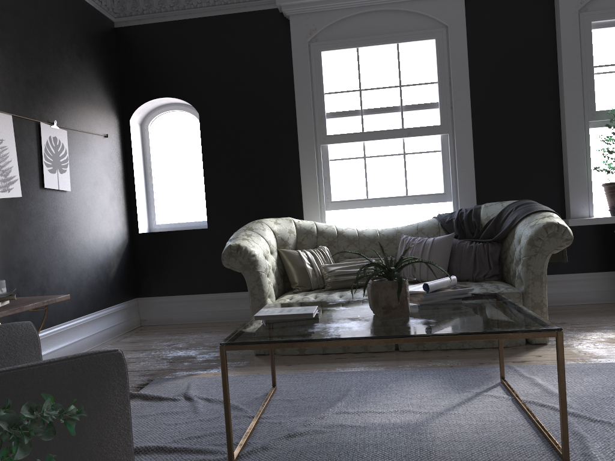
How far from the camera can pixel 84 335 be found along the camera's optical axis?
5045 mm

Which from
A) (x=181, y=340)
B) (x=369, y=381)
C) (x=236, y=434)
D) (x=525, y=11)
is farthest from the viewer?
(x=525, y=11)

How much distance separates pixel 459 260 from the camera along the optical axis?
4749 mm

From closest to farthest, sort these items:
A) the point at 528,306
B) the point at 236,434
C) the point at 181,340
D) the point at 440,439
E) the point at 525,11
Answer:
1. the point at 440,439
2. the point at 236,434
3. the point at 528,306
4. the point at 181,340
5. the point at 525,11

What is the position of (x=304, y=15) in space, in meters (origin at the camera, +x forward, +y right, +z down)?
(5.73, -0.03, -2.43)

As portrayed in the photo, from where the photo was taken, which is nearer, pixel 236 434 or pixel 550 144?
pixel 236 434

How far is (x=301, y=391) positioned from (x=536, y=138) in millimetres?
3917

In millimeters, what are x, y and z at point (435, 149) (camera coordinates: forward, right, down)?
(5740, 1376, -985)

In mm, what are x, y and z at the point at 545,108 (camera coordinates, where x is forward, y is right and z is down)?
(5617, 2512, -1395)

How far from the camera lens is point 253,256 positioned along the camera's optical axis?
4397 mm

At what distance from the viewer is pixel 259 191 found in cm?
602

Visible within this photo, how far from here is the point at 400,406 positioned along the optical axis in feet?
9.76

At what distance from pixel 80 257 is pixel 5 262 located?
105 cm

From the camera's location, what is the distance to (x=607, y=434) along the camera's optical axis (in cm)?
244

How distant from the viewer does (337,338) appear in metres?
2.29

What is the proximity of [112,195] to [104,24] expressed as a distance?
6.24 ft

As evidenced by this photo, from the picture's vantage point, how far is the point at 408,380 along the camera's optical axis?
3.44 metres

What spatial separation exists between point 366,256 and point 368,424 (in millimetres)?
2569

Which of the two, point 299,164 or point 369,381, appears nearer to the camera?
point 369,381

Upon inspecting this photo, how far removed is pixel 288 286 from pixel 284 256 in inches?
12.8

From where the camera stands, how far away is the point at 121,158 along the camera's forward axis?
19.9ft

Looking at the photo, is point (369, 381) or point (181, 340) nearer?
point (369, 381)

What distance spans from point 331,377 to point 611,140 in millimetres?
4048
